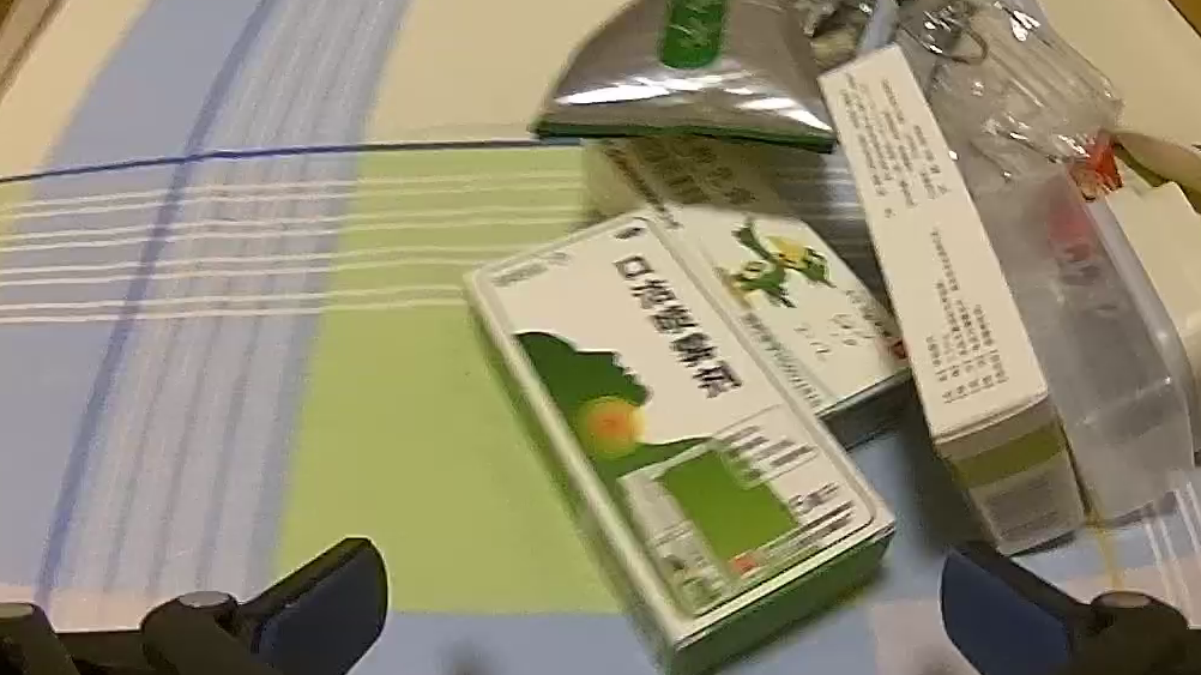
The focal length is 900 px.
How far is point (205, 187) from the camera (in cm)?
28.8
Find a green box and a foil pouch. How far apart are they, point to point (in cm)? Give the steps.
Green box: pixel (683, 446), depth ≈ 19.7 cm
Foil pouch: pixel (706, 49), depth ≈ 25.1 cm
Offset across the image ≈ 10.7 cm
Depth offset = 25.1 - 19.7 = 5.4 cm
Distance = √(offset across the image² + depth offset²) = √(10.7² + 5.4²) = 12.0 cm
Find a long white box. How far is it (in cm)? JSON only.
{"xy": [933, 276], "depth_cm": 18.3}
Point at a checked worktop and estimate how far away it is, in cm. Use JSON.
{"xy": [206, 243], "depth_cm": 27.3}
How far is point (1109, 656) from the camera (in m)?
0.08
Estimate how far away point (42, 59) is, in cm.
33.9
